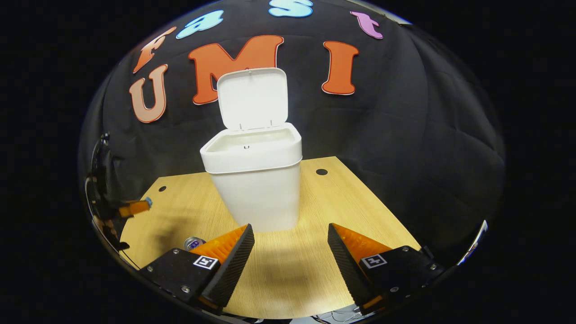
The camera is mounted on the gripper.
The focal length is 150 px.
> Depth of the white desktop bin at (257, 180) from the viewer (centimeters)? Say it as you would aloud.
twenty-six centimetres
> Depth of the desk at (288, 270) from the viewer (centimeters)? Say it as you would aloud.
twenty-five centimetres
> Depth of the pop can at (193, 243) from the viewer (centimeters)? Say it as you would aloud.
twenty-one centimetres
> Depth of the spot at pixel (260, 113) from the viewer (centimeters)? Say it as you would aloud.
thirty-seven centimetres
